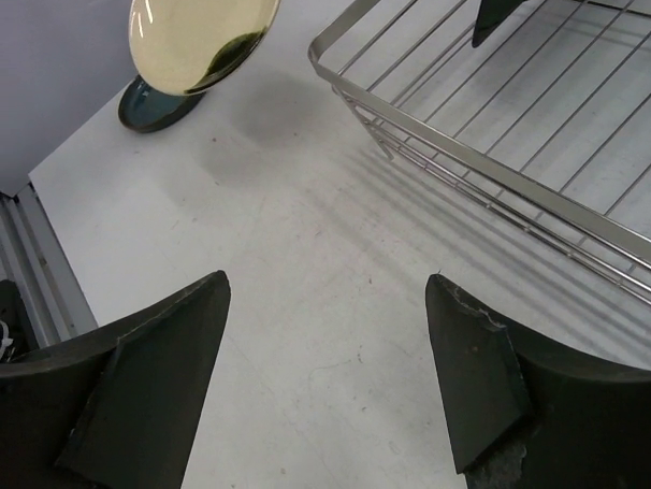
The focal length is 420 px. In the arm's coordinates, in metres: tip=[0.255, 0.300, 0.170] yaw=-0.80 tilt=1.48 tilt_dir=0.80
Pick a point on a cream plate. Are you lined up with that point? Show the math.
Cream plate: pixel (197, 24)
Spot straight below the gripper: (418, 386)
Error right in the picture ≈ -0.122 m
Error up in the picture ≈ 0.255 m
Picture right, in the arm's axes = (cos(yaw), sin(yaw)) = (cos(-0.80), sin(-0.80)) = (0.697, -0.717)
Picture up, in the arm's axes = (-sin(yaw), cos(yaw)) = (0.717, 0.697)
Move = error right * picture right + error up * picture up = -0.122 * (0.697, -0.717) + 0.255 * (0.717, 0.697) = (0.098, 0.265) m
Target = tip + move = (0.255, 0.300) + (0.098, 0.265) = (0.353, 0.565) m
Length of the move = sqrt(0.098^2 + 0.265^2) = 0.283 m
Lined up (within 0.02 m)? 0.283 >= 0.02, so no
